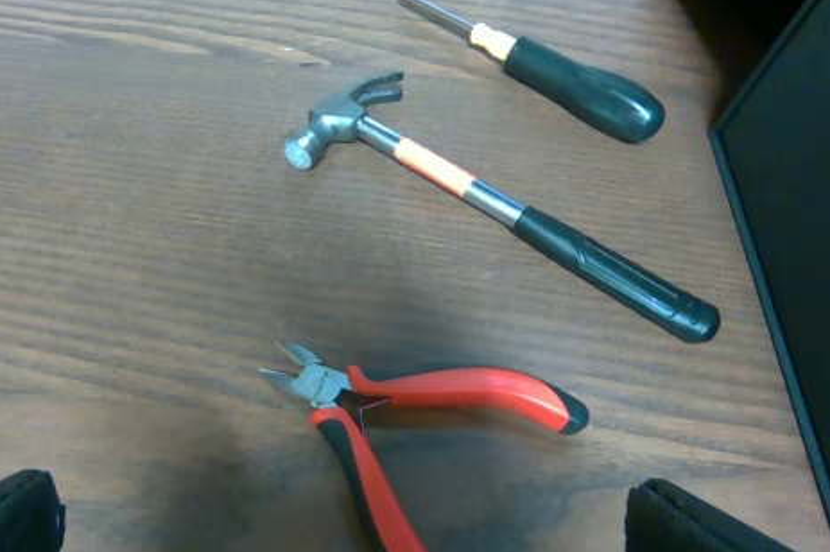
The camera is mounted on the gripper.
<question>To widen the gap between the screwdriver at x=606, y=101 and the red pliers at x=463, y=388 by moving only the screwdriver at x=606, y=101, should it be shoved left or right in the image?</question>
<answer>right</answer>
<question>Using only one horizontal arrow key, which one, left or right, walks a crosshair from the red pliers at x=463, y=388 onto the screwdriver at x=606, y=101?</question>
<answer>right</answer>
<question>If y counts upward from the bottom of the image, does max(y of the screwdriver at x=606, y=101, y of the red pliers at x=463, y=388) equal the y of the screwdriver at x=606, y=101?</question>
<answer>yes</answer>
